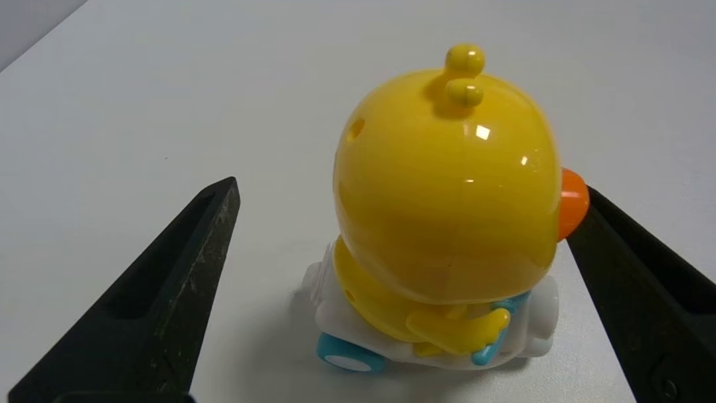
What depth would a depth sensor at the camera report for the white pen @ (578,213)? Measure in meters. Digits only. white pen not visible
As seen in the photo, which lies farther from the camera: point (324,298) or the duck @ (446,192)? point (324,298)
Point (30,0) is how far from point (520,350)? Measure in meters. Digits only. 0.374
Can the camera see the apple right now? nope
